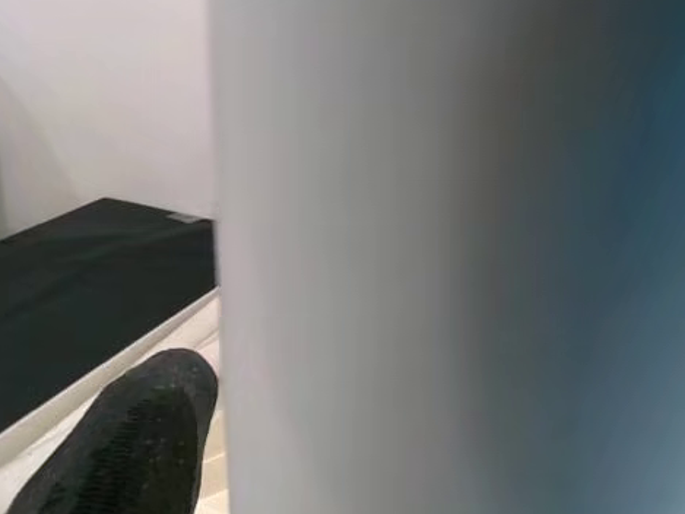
how far away is the spot at 152,412 from the camera in this shot
Roughly is fine. Spell it out.
=> seventy-five millimetres
Report the depth value at the spot at 320,41. Roughly is fine. Spell it out.
=> sixty-eight millimetres
The spot at 130,116 is how far from the camera? Roughly is fine. Spell it out.
=> eight hundred thirty-four millimetres
I want to know how far the spot at 130,116 is from the spot at 126,392. Roughly is fine. Spell it out.
=> eight hundred thirty millimetres
